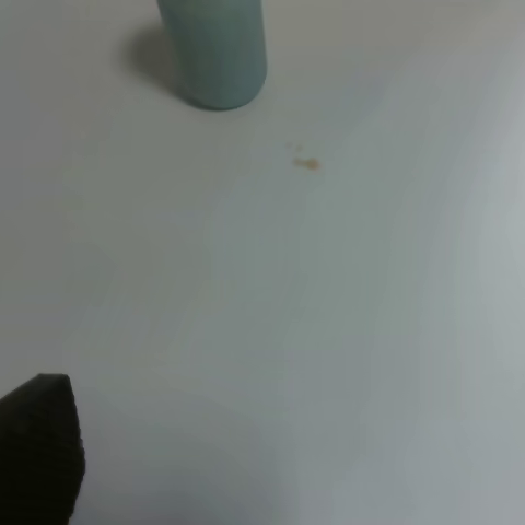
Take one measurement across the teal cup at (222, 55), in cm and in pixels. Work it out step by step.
Actual size: about 6.2 cm
Edge pixels: (175, 55), (266, 55)
Apparent size = 266 - 175 = 91 px
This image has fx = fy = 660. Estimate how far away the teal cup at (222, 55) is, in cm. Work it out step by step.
Distance from the camera = focal length * actual size / apparent size = 660 * 6.2 / 91 = 45.0 cm
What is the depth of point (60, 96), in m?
0.489
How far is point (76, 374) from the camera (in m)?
0.367
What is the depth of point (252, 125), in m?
0.480
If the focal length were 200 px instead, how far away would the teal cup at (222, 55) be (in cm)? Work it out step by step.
Distance from the camera = focal length * actual size / apparent size = 200 * 6.2 / 91 = 13.6 cm
